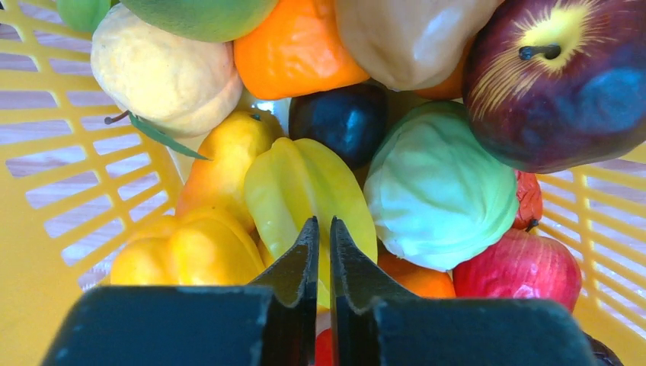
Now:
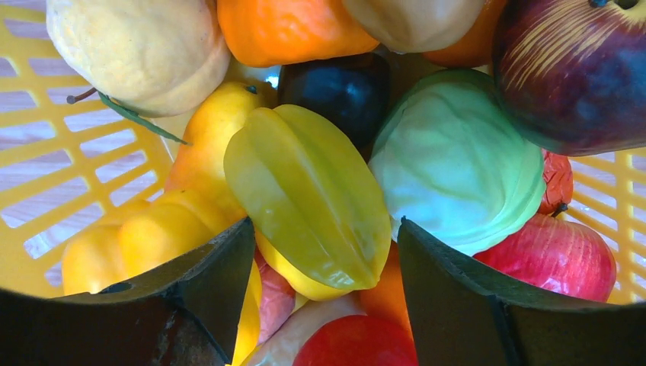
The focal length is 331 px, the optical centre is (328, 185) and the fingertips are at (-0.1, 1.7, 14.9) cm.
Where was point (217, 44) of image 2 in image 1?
[234, 74]
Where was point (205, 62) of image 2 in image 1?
[224, 87]
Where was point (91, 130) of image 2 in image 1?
[114, 153]
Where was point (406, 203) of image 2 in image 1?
[400, 216]
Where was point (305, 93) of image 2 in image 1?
[313, 121]
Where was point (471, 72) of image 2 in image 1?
[451, 104]
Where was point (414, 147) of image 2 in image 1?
[409, 167]
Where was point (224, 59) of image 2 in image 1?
[238, 88]
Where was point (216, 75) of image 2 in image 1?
[233, 99]
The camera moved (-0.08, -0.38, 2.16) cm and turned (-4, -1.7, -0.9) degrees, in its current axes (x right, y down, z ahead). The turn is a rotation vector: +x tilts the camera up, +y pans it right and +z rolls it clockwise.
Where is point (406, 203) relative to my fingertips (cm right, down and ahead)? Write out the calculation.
Match in image 1: (400, 216)
Lens distortion: small
With the camera's turn undone = (400, 216) rotated by (4, 1.7, 0.9) degrees = (410, 194)
Disparity in y = 194 - 203 = -9 px, too small to triangulate
Depth: about 15.1 cm
Right of the camera = (x - centre x) * depth / focal length = (406 - 328) * 15.1 / 331 = 3.6 cm
Down from the camera = (y - centre y) * depth / focal length = (203 - 185) * 15.1 / 331 = 0.8 cm
From the fingertips = (right, down, depth) - fingertips = (3.6, 0.8, 15.1) - (-0.1, 1.7, 14.9) = (3.7, -0.9, 0.2) cm
Between the fingers? maybe
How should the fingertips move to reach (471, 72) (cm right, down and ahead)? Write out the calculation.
Match in image 1: (451, 104)
Lens distortion: small
With the camera's turn undone = (451, 104) rotated by (4, 1.7, 0.9) degrees = (466, 80)
Disparity in y = 80 - 72 = 8 px, too small to triangulate
Depth: about 15.5 cm
Right of the camera: about 6.8 cm
Down from the camera: about -5.4 cm
From the fingertips = (right, down, depth) - fingertips = (6.8, -5.4, 15.5) - (-0.1, 1.7, 14.9) = (6.9, -7.1, 0.6) cm
Between the fingers? no
